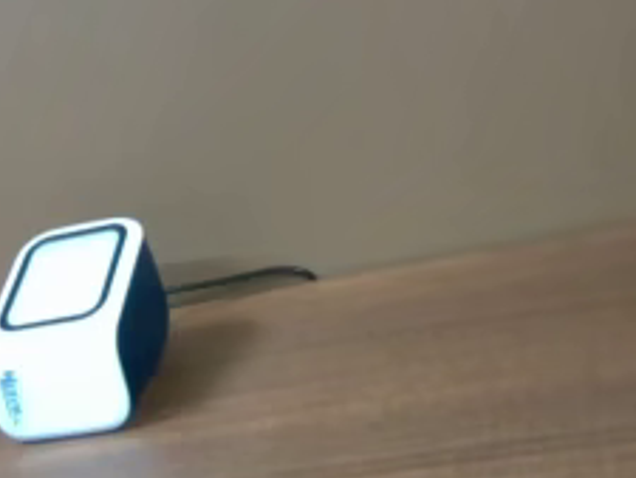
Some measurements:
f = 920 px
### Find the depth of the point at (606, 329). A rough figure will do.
Maybe 49 cm.

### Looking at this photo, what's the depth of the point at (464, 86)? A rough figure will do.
Its depth is about 58 cm.

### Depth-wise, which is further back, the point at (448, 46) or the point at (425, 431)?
The more distant is the point at (448, 46).

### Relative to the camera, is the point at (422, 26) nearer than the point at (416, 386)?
No

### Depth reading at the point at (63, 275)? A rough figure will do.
That's 56 cm.

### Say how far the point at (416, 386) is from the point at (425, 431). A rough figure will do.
Approximately 4 cm.

